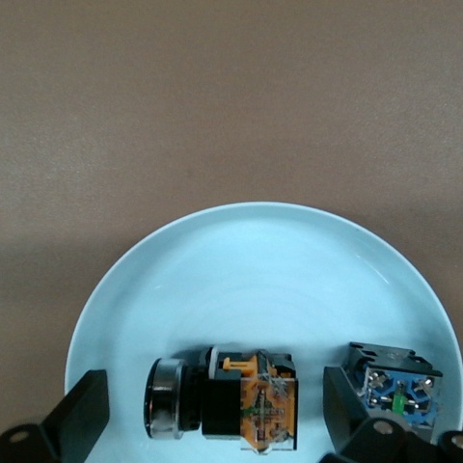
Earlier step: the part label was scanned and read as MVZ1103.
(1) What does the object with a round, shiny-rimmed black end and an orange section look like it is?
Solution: It looks like a push-button switch with its contact block attached.
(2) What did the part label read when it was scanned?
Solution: The part label read MVZ1103.
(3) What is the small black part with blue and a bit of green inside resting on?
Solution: It is resting on a pale blue round plate.
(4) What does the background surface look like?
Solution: A plain brown surface
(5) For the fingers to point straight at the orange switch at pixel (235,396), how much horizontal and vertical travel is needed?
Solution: right 8 millimetres and down 5 millimetres
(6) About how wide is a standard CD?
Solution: A standard CD is about 12 centimetres across.
